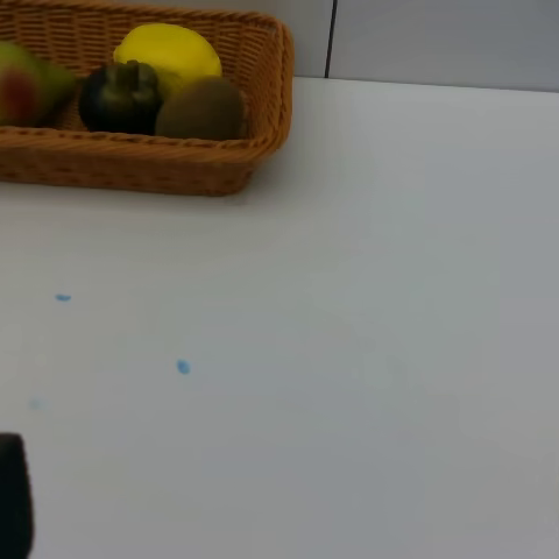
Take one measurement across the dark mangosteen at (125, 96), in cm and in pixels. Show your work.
Real size: about 6.4 cm
Edge pixels: (81, 94), (162, 99)
Size in the image = sqrt((162 - 81)^2 + (99 - 94)^2) = 81 px
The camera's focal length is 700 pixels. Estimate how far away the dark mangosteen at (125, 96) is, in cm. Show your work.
Distance = focal length * real size / size in the image = 700 * 6.4 / 81 = 55.3 cm
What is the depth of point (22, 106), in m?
0.56
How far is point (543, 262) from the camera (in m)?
0.56
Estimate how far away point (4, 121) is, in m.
0.55
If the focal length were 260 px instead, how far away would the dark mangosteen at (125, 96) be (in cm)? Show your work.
Distance = focal length * real size / size in the image = 260 * 6.4 / 81 = 20.5 cm
